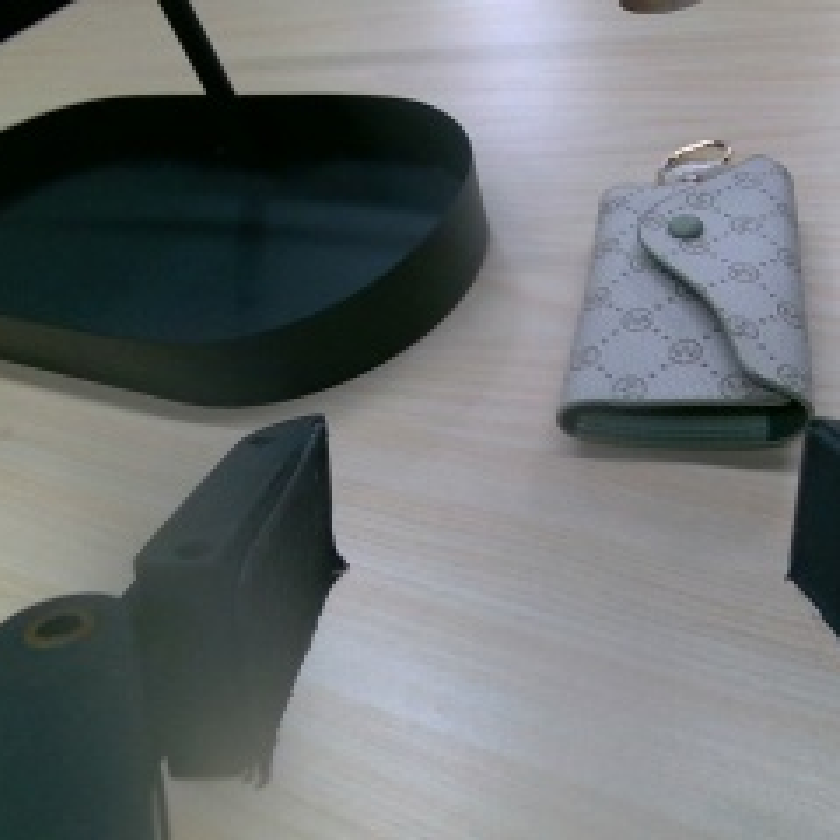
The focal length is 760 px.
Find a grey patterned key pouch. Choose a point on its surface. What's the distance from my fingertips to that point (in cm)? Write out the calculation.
Where the fingertips would meet: pixel (556, 463), depth: about 11.2 cm
Grey patterned key pouch: pixel (691, 362), depth: about 19.9 cm
Ahead = object depth - fingertip depth = 19.9 - 11.2 = 8.7 cm
Right of the fingertips: about 4.2 cm
Down from the fingertips: about -2.1 cm
Distance = sqrt(ahead^2 + right^2 + down^2) = sqrt(8.7^2 + 4.2^2 + (-2.1)^2) = 9.9 cm
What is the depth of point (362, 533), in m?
0.21
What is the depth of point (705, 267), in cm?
21.2
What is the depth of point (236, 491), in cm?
8.2
